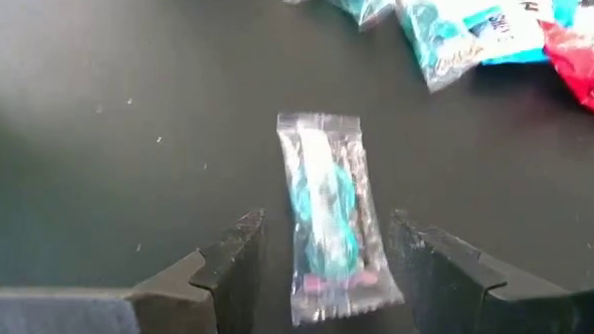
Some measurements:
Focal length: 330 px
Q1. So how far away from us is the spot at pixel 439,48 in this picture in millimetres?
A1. ~165 mm

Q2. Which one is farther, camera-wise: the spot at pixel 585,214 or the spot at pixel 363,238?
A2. The spot at pixel 585,214

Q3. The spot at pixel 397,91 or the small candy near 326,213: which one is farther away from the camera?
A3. The spot at pixel 397,91

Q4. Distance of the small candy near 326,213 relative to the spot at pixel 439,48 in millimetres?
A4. ~108 mm

